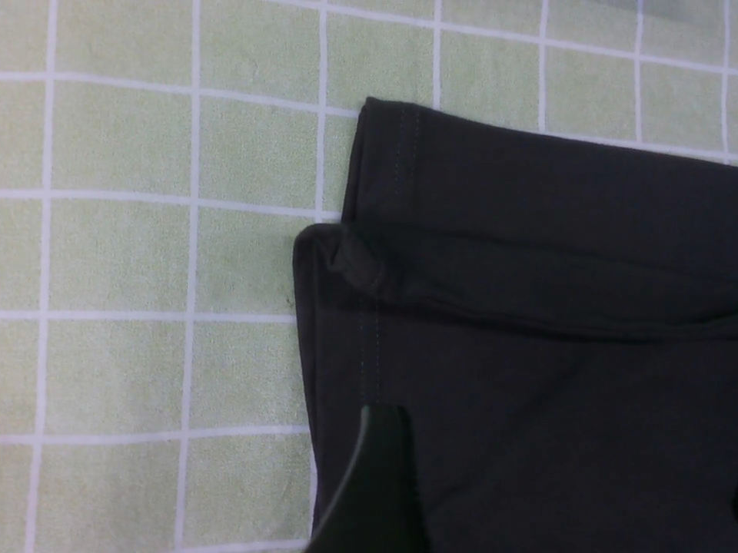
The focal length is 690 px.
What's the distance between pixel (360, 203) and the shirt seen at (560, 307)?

About 9.2 cm

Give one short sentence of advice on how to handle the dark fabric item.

Grip it gently by an edge and move it slowly so it doesn't bunch up.

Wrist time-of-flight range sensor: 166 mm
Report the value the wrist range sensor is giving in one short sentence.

The wrist range sensor reads 166 mm.

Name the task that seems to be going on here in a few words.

Folding or straightening dark clothing

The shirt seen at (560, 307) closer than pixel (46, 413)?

Nope

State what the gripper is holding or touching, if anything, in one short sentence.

The gripper doesn't clearly appear to be holding anything, though its blurred dark tip is over the dark fabric.

